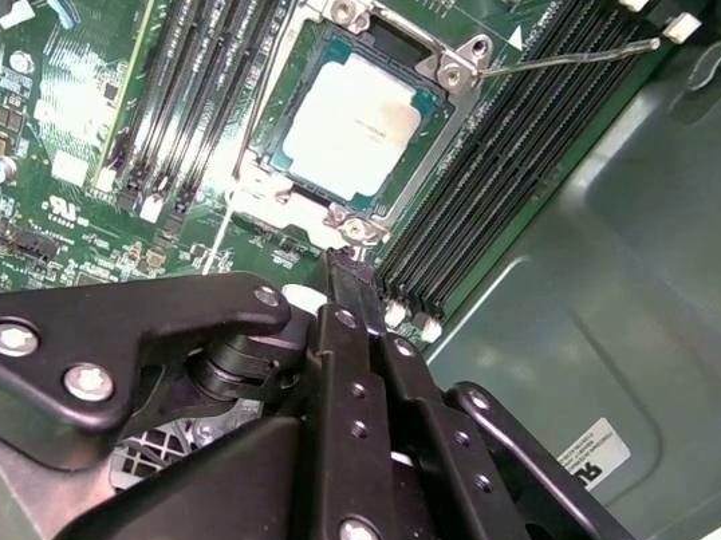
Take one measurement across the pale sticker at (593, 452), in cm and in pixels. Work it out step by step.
Physical span ≈ 1.4 cm
Opposite edges: (580, 438), (611, 471)
Span in pixels = √((611 − 580)² + (471 − 438)²) = 45 px
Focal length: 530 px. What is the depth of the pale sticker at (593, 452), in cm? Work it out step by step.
Distance from the camera = focal length × physical span / span in pixels = 530 × 1.4 / 45 = 16.5 cm
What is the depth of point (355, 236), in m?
0.230
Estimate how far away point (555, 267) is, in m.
0.211
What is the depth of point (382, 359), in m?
0.124
